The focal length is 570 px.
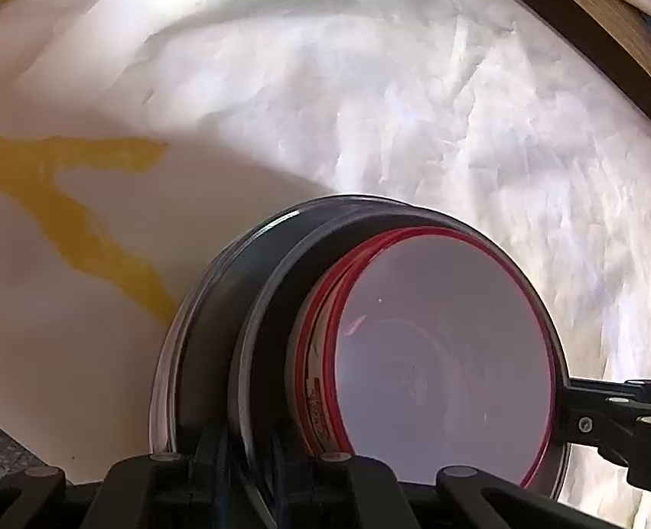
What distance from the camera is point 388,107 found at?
27.8 centimetres

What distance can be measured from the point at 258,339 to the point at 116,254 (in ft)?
0.247

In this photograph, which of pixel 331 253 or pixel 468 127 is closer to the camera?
pixel 331 253

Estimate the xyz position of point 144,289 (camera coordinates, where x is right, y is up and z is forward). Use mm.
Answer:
(-62, -8, 190)

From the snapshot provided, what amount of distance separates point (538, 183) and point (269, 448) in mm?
242

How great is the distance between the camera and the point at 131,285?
188mm

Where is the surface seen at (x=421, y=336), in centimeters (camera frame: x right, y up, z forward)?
(2.8, -2.1, 16.4)

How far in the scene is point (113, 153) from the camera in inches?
7.92

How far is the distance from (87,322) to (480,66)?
0.897 feet

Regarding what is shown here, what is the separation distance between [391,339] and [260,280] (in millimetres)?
42

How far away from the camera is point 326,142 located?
0.253 metres

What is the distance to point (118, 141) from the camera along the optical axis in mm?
204

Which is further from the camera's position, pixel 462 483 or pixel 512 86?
pixel 512 86

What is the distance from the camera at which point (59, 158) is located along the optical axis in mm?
182

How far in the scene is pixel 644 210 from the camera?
0.364 metres

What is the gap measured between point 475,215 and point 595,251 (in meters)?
0.096

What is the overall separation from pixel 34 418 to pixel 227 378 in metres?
0.062

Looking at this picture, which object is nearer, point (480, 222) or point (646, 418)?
point (646, 418)

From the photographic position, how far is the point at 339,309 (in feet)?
0.479

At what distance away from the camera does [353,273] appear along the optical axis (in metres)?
0.152

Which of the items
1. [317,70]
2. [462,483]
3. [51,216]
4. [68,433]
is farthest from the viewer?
[317,70]

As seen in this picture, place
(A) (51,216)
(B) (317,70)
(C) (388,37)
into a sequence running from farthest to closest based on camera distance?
(C) (388,37), (B) (317,70), (A) (51,216)

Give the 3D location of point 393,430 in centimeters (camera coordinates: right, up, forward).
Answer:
(1.9, -4.5, 15.1)
